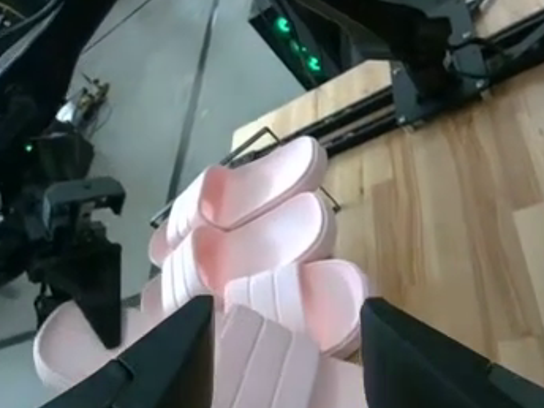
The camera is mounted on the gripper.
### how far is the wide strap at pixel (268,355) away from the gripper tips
26.8 centimeters

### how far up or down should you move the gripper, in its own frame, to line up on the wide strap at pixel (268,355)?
down: 15.3 centimeters

